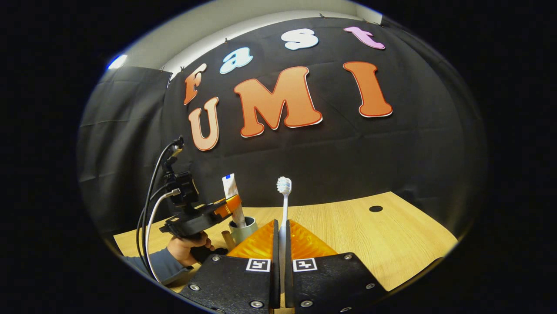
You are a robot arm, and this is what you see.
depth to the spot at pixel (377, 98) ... 39.6 centimeters
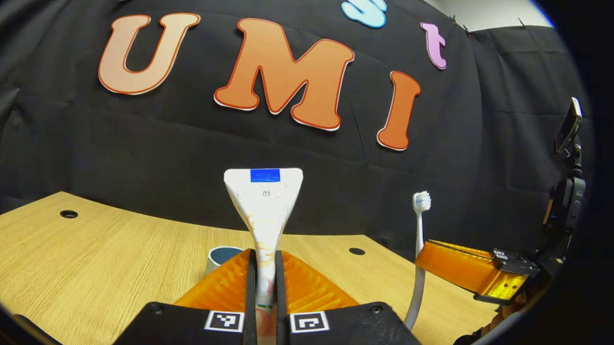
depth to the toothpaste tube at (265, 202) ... 13.5 centimeters
